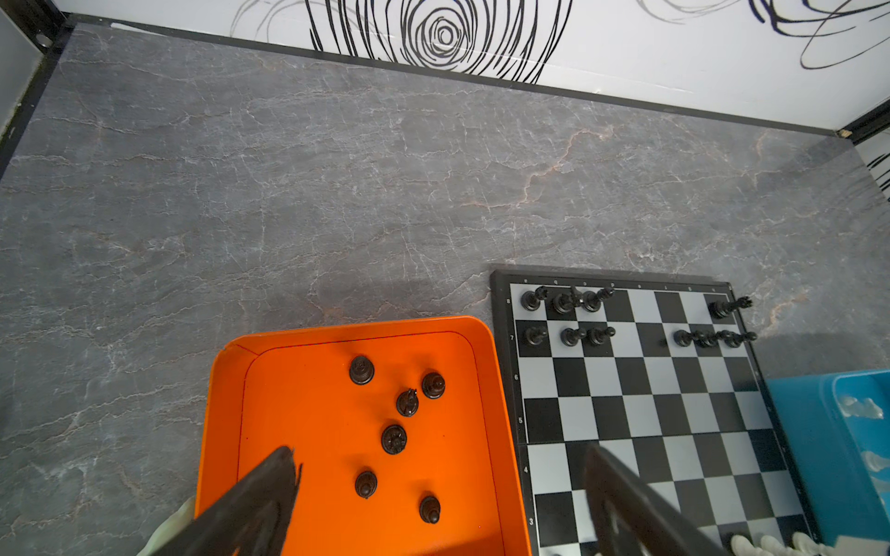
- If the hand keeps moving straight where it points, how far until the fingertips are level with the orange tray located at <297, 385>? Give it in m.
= 0.123
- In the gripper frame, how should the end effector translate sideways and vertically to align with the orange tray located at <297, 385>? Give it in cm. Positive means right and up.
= -11.0, -8.7
